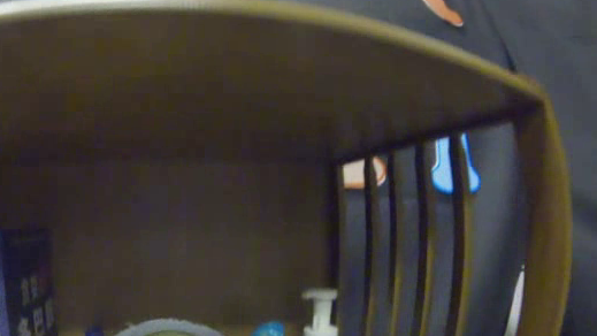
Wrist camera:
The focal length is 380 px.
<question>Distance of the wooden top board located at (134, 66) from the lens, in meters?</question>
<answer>0.207 m</answer>
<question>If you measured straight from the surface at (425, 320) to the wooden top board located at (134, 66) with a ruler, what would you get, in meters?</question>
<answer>0.357 m</answer>
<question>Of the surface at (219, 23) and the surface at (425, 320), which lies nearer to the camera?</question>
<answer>the surface at (219, 23)</answer>
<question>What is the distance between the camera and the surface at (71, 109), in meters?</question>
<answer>0.255 m</answer>
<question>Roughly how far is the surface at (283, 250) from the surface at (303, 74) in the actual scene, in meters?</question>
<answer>0.314 m</answer>
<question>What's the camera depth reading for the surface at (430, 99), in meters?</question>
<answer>0.287 m</answer>
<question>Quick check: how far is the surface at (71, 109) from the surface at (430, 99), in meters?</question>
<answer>0.278 m</answer>
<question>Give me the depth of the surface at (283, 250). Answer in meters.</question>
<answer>0.491 m</answer>
